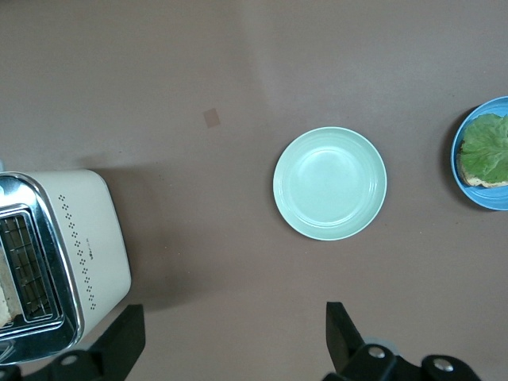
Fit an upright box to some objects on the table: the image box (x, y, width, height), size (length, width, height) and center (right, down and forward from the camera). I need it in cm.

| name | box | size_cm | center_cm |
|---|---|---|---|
| mint green plate | [273, 127, 114, 114] | [19.5, 19.4, 1.7] | [13.4, -1.1, 54.8] |

